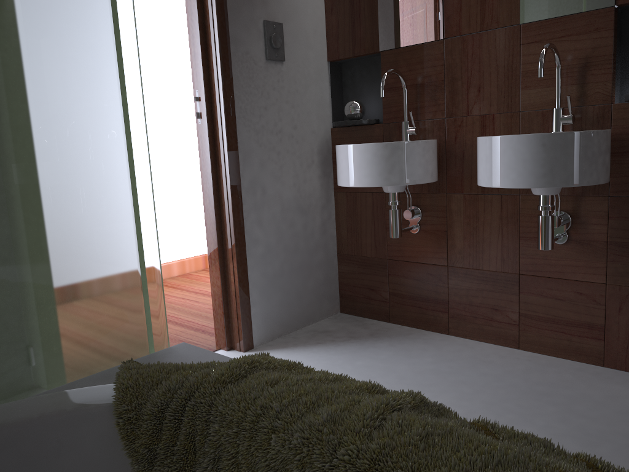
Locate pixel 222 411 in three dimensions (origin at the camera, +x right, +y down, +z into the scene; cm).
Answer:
(-13, 25, 79)

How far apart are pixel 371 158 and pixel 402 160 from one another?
0.12 m

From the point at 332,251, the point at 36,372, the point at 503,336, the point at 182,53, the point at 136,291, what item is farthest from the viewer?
the point at 182,53

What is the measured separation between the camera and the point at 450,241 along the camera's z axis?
236 centimetres

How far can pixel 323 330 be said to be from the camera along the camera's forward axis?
260 centimetres

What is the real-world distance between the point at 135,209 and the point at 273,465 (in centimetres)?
63

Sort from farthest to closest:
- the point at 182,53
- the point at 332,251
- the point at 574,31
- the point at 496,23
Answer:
the point at 182,53 > the point at 332,251 > the point at 496,23 > the point at 574,31

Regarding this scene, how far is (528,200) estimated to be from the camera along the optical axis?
6.91 feet

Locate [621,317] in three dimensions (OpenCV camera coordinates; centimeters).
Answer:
(110, 29, 195)

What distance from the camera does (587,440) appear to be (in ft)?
5.08

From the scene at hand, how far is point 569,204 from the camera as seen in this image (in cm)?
201

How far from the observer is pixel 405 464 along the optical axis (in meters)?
0.61

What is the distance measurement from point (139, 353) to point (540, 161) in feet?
4.16

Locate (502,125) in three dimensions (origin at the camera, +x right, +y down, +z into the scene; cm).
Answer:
(74, -43, 213)

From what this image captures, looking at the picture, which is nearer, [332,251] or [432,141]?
[432,141]

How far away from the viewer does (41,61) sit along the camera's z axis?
0.97 metres

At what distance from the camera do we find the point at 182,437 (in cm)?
79

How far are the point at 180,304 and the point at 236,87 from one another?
1.45 m

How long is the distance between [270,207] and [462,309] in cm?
95

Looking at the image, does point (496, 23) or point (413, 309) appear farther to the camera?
point (413, 309)

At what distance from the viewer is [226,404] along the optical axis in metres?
0.79

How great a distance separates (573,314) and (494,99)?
0.88 m

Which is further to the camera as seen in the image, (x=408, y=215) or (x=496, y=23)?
(x=408, y=215)
